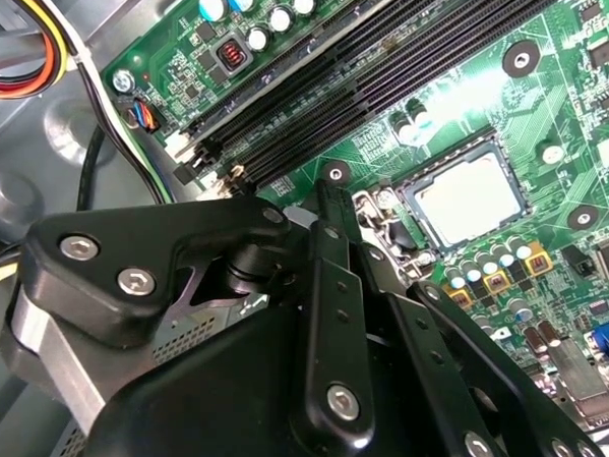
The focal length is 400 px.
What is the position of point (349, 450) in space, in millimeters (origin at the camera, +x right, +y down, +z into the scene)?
(7, 33, 60)

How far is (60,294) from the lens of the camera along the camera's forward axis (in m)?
0.068

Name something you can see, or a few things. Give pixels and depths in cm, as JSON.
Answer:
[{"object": "cpu", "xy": [470, 201], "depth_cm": 16.0}]

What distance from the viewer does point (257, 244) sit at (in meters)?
0.109

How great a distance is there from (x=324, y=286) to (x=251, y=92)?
2.63 inches

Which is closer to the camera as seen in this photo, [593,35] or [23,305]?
[23,305]

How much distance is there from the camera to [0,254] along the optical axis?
12.1cm

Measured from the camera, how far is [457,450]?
6.4 cm

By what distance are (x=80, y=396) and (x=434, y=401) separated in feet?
0.203

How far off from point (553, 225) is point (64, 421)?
22.9cm

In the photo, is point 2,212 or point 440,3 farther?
point 2,212

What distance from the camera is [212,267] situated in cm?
11.1

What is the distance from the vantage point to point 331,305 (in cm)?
8.6

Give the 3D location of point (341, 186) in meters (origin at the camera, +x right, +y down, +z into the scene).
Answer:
(0.015, -0.017, 0.165)

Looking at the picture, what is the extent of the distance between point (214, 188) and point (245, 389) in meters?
0.098

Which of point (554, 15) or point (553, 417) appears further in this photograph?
point (554, 15)

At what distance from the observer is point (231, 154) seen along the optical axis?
0.502 ft

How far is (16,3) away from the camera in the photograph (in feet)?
0.368
